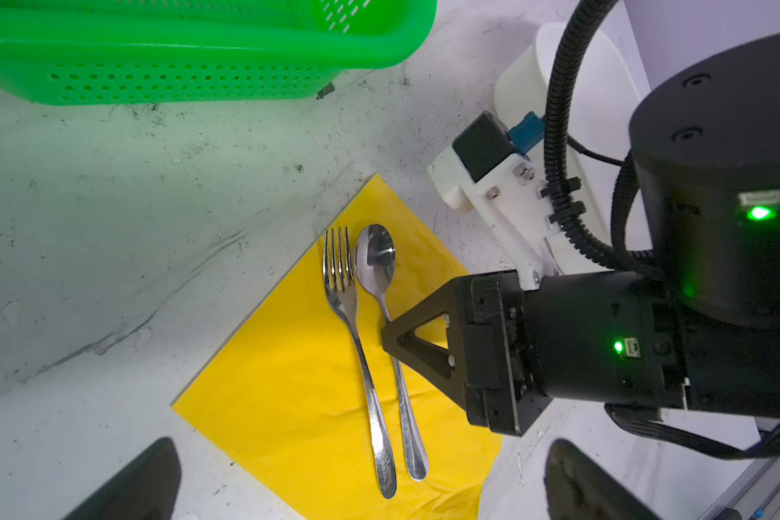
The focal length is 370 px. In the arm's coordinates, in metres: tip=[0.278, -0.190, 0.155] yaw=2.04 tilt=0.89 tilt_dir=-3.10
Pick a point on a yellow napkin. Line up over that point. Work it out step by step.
Yellow napkin: pixel (276, 398)
Where the gripper would land: (255, 420)
Error right in the image ≈ 0.011 m
Error up in the image ≈ 0.011 m
Image right, in the arm's axes = (cos(yaw), sin(yaw)) = (cos(2.04), sin(2.04)) = (-0.452, 0.892)
Image up, in the arm's axes = (-sin(yaw), cos(yaw)) = (-0.892, -0.452)
Move = error right × image right + error up × image up = 0.011 × (-0.452, 0.892) + 0.011 × (-0.892, -0.452) = (-0.015, 0.005) m
Target = tip + move = (0.278, -0.190) + (-0.015, 0.005) = (0.263, -0.185) m
Length of the move = √((-0.015)² + 0.005²) = 0.016 m
Already lined up (within 0.02 m)? 0.016 < 0.02, so yes
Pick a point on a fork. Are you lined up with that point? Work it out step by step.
Fork: pixel (338, 262)
Where the gripper would land: (255, 420)
Error right in the image ≈ 0.047 m
Error up in the image ≈ 0.092 m
Image right, in the arm's axes = (cos(yaw), sin(yaw)) = (cos(2.04), sin(2.04)) = (-0.452, 0.892)
Image up, in the arm's axes = (-sin(yaw), cos(yaw)) = (-0.892, -0.452)
Move = error right × image right + error up × image up = 0.047 × (-0.452, 0.892) + 0.092 × (-0.892, -0.452) = (-0.103, 0.000) m
Target = tip + move = (0.278, -0.190) + (-0.103, 0.000) = (0.175, -0.190) m
Length of the move = √((-0.103)² + 0.000²) = 0.103 m
Lined up (within 0.02 m)? 0.103 ≥ 0.02, so no
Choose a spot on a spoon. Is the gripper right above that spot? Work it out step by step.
Spoon: pixel (373, 253)
Where the gripper would land: (255, 420)
Error right in the image ≈ 0.069 m
Error up in the image ≈ 0.098 m
Image right, in the arm's axes = (cos(yaw), sin(yaw)) = (cos(2.04), sin(2.04)) = (-0.452, 0.892)
Image up, in the arm's axes = (-sin(yaw), cos(yaw)) = (-0.892, -0.452)
Move = error right × image right + error up × image up = 0.069 × (-0.452, 0.892) + 0.098 × (-0.892, -0.452) = (-0.119, 0.017) m
Target = tip + move = (0.278, -0.190) + (-0.119, 0.017) = (0.159, -0.173) m
Length of the move = √((-0.119)² + 0.017²) = 0.120 m
Lined up (within 0.02 m)? 0.120 ≥ 0.02, so no
